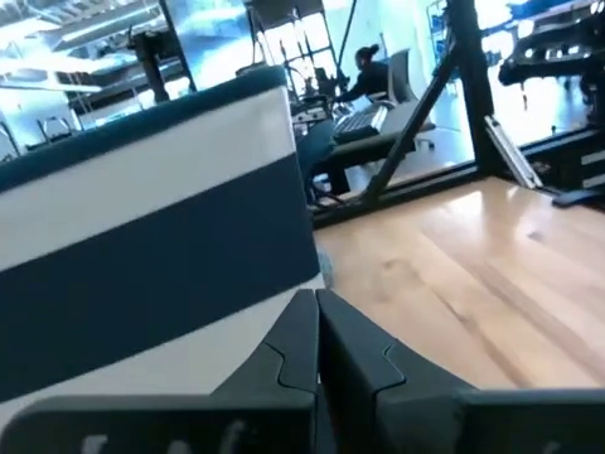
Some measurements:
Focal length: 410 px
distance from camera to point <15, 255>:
0.154 m
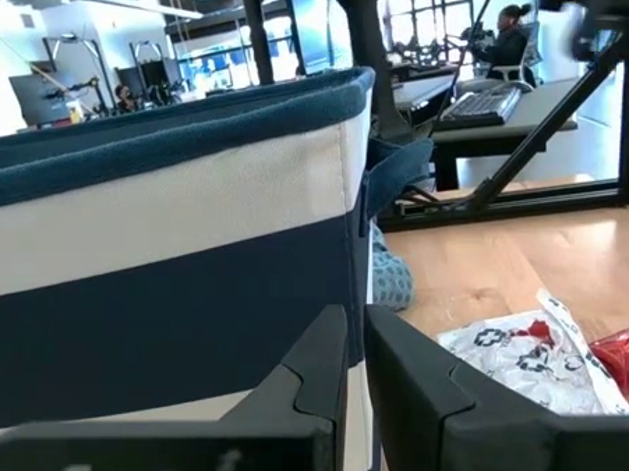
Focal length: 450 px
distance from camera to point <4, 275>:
0.146 m
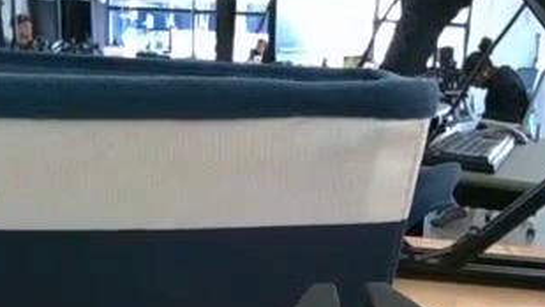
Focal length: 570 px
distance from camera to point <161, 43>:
4.531 m
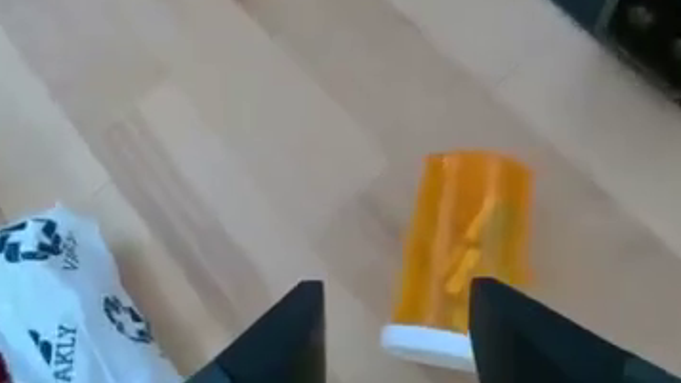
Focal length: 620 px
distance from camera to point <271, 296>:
0.214 m
